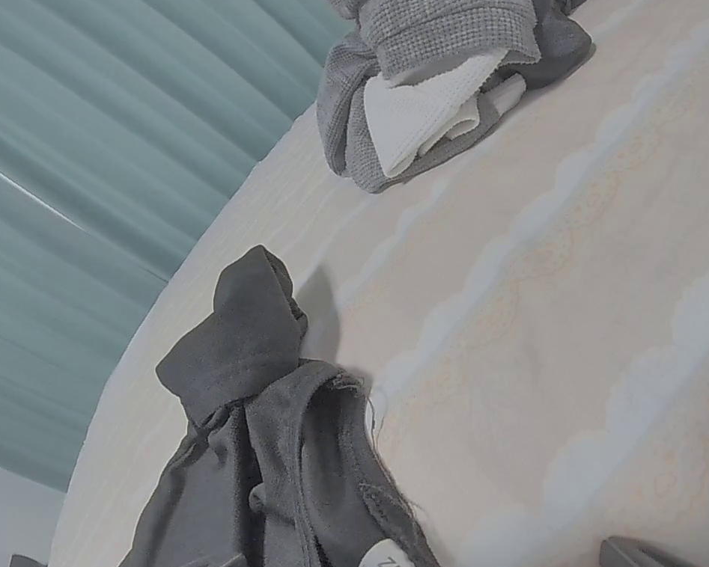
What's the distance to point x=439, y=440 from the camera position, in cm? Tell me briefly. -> Point x=439, y=440 appears at a camera distance of 11.2 centimetres.
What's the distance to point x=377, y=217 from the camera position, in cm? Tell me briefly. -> Point x=377, y=217 appears at a camera distance of 24.5 centimetres.
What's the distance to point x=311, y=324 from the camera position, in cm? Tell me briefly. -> Point x=311, y=324 appears at a camera distance of 22.4 centimetres.
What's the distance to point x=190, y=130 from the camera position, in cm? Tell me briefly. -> Point x=190, y=130 appears at a camera distance of 133.4 centimetres.
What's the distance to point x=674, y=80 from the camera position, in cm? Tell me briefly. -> Point x=674, y=80 appears at a camera distance of 12.6 centimetres.
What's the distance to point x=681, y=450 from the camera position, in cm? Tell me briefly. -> Point x=681, y=450 appears at a camera distance of 6.0 centimetres.
